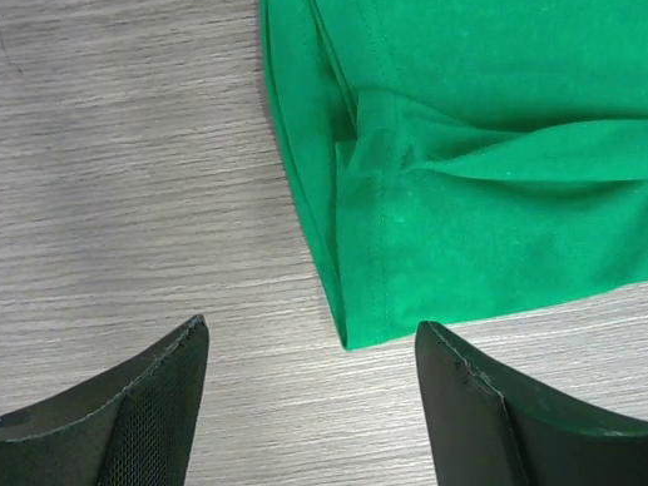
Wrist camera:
Input: Between point x=495, y=345 and point x=464, y=347, which is nearer the lens?
Output: point x=464, y=347
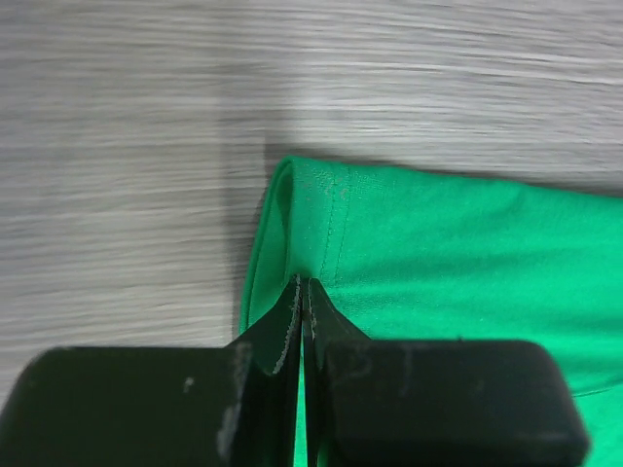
Input: Between point x=17, y=76 and point x=582, y=137, which is nearer the lens?
Output: point x=17, y=76
